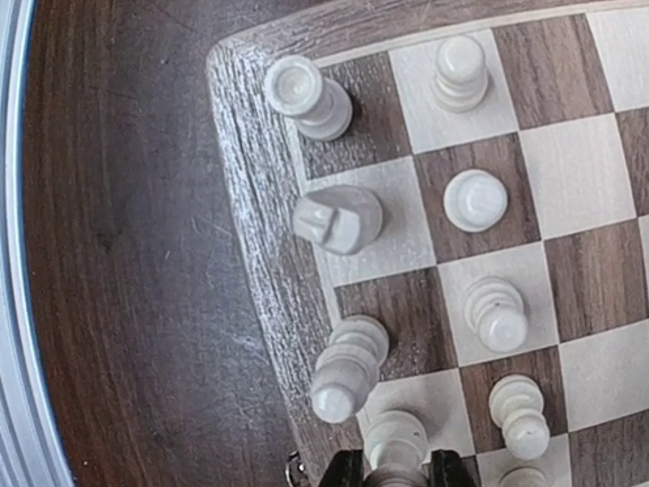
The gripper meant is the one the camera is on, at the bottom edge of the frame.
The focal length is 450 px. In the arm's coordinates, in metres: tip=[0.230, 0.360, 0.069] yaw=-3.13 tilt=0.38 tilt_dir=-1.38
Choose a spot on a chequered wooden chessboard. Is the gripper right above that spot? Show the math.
Chequered wooden chessboard: at (610, 248)
Where the gripper would land: (396, 472)
Error right in the picture: about 0.060 m
Error up in the picture: about 0.048 m
Picture right, in the arm's axes = (cos(yaw), sin(yaw)) = (cos(-3.13), sin(-3.13)) = (-1.000, -0.012)
Picture up, in the arm's axes = (-sin(yaw), cos(yaw)) = (0.012, -1.000)
Move = error right * picture right + error up * picture up = 0.060 * (-1.000, -0.012) + 0.048 * (0.012, -1.000) = (-0.059, -0.049) m
New position = tip + move = (0.230, 0.360) + (-0.059, -0.049) = (0.171, 0.311) m
Distance to move = sqrt((-0.059)^2 + (-0.049)^2) = 0.077 m
Lined up (within 0.02 m)? 0.077 >= 0.02, so no
